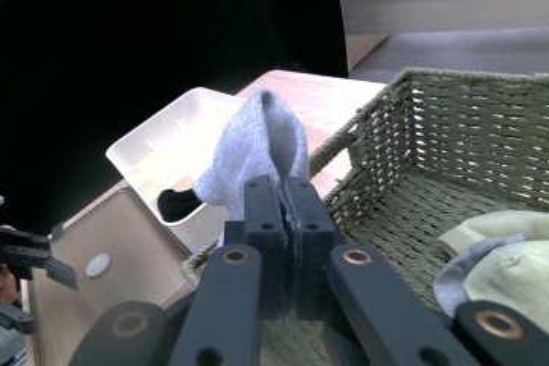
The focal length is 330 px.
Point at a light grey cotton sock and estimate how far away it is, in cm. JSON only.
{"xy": [452, 275], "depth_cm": 24.1}
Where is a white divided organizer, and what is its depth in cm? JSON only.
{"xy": [160, 156], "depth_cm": 53.3}
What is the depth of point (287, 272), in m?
0.09
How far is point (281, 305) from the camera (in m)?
0.09
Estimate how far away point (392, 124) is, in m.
0.30
